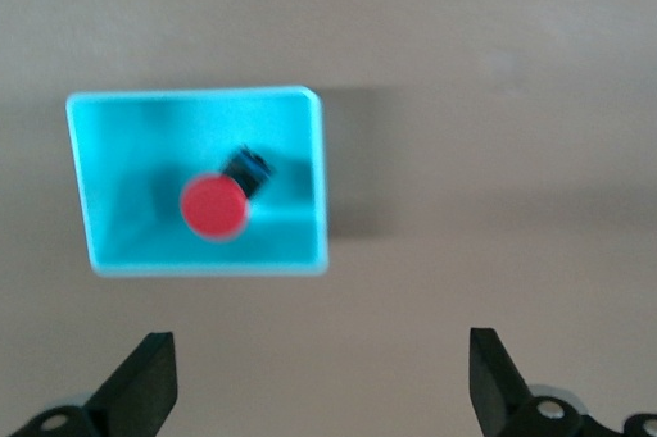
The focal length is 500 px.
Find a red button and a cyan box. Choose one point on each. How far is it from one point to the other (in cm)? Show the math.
Red button: pixel (214, 203), depth ≈ 27.7 cm
Cyan box: pixel (140, 142), depth ≈ 34.2 cm
Gap across the image ≈ 7.9 cm
Depth gap = 34.2 - 27.7 = 6.5 cm
Straight-line distance = √(gap across the image² + depth gap²) = √(7.9² + 6.5²) = 10.2 cm
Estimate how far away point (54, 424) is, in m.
0.102
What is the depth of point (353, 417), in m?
0.392
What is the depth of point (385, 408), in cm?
38.9
